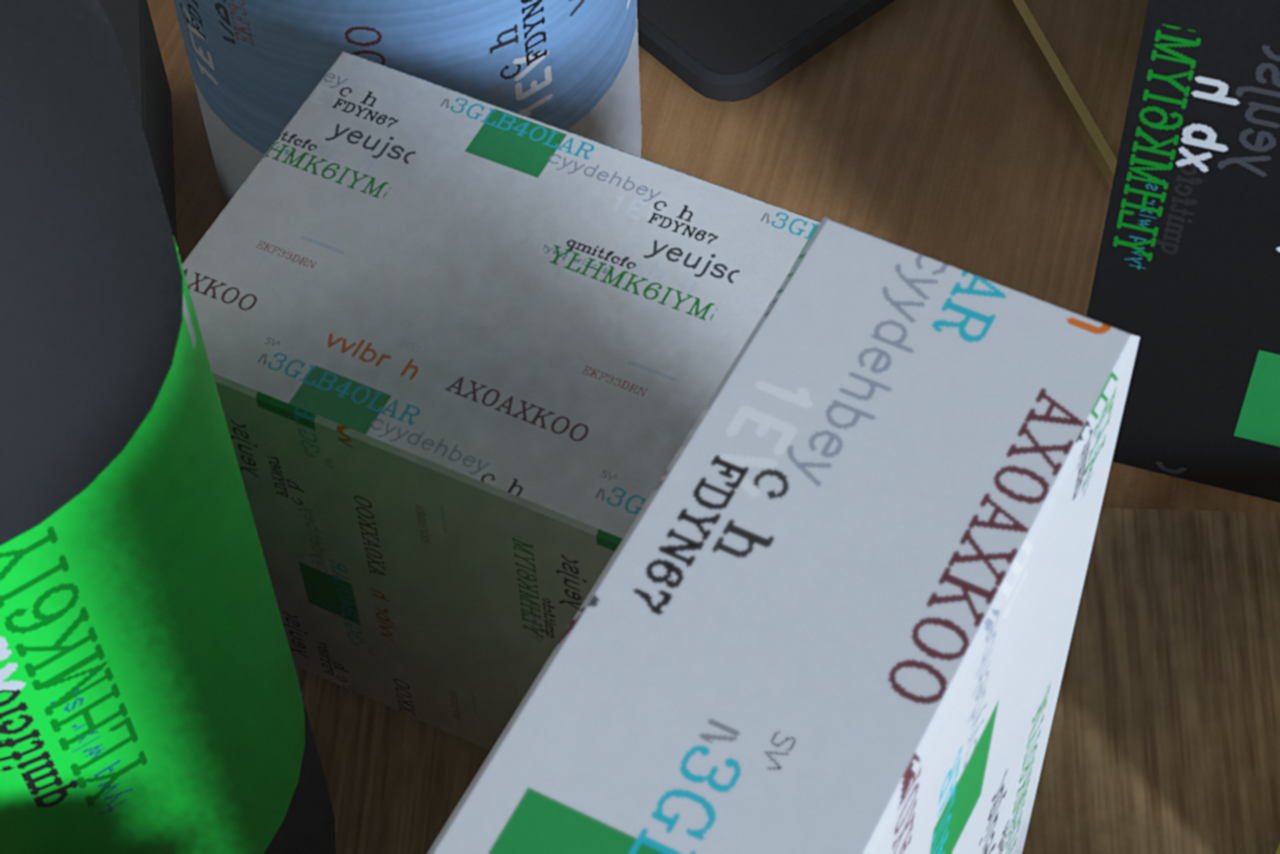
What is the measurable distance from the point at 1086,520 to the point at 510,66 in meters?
0.20

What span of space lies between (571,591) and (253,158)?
0.14m

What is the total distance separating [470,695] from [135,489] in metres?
0.13

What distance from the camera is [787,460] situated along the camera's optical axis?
25.4 cm

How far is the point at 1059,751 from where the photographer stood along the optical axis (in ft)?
1.43

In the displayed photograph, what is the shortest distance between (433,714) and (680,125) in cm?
14.9

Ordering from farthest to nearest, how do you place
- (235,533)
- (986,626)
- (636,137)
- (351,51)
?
(636,137), (351,51), (235,533), (986,626)

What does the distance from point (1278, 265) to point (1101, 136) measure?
0.11 metres

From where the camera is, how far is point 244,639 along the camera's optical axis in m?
0.35

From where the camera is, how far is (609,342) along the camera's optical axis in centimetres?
38.0

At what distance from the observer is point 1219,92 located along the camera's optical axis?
0.39 m

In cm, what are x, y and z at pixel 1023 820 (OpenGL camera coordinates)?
(5.3, -5.5, -34.8)

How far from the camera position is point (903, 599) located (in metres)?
0.24

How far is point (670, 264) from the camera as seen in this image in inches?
15.28

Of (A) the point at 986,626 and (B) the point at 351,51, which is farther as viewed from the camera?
(B) the point at 351,51

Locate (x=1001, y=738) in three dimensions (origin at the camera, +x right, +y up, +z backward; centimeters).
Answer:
(4.1, -3.6, -28.6)

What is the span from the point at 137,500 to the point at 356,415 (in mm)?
73

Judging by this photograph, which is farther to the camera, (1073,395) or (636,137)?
(636,137)

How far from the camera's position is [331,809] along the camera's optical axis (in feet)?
1.41

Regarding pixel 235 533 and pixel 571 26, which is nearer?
pixel 235 533

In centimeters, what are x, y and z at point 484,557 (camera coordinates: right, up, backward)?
(-2.4, -2.0, -38.2)

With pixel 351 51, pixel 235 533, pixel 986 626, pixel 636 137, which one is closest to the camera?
pixel 986 626

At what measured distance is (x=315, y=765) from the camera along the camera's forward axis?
0.41m
